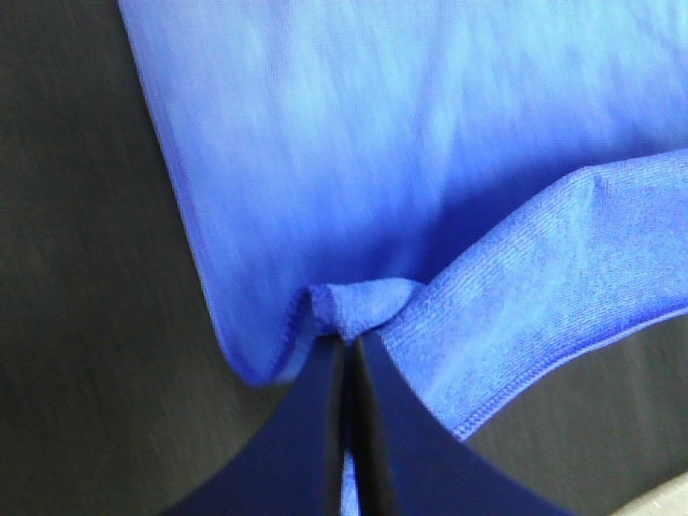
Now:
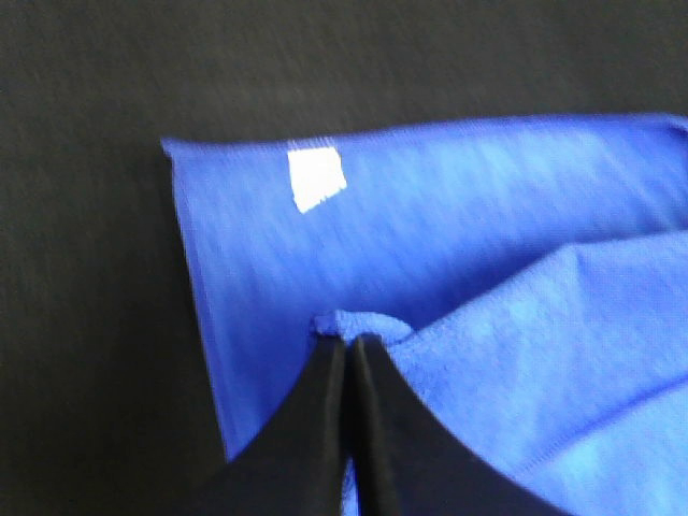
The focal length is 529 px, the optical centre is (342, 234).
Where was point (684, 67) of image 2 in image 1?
out of view
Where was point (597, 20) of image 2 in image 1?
out of view
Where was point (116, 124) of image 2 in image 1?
out of view
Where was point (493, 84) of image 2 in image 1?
out of view
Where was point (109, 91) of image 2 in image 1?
out of view
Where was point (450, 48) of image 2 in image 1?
out of view
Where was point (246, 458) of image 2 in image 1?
on the gripper
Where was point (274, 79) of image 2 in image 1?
out of view
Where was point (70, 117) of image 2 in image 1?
out of view
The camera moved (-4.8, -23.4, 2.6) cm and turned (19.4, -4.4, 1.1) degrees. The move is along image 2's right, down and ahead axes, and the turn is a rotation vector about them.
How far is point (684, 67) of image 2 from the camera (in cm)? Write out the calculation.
In image 1: out of view, so can't triangulate
Estimated depth: about 39.1 cm
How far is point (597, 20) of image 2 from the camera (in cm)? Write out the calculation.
In image 1: out of view, so can't triangulate
Estimated depth: about 36.6 cm
